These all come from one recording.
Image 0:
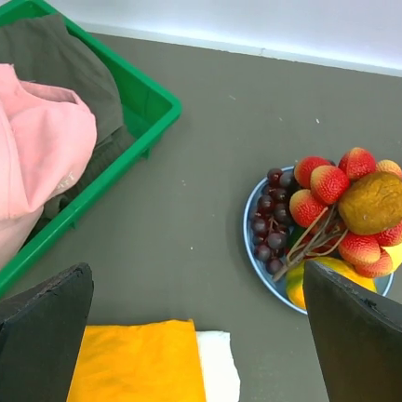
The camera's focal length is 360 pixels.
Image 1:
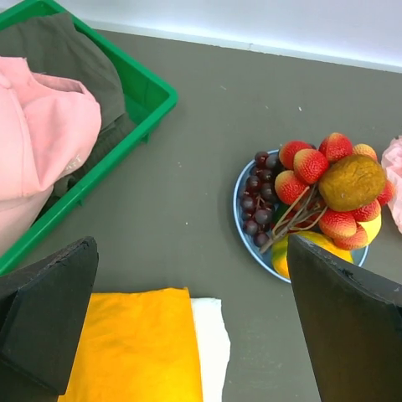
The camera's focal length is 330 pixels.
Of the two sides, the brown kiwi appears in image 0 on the right.
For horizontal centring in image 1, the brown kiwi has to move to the left.
